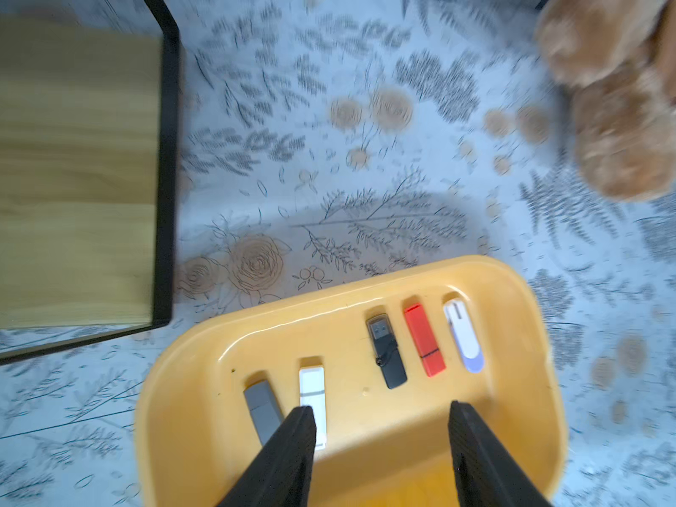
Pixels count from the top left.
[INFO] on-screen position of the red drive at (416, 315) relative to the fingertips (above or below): above
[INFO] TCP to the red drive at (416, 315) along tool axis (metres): 0.127
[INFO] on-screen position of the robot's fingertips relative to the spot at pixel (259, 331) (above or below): below
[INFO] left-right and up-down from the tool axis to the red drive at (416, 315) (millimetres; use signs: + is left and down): (-35, 63)
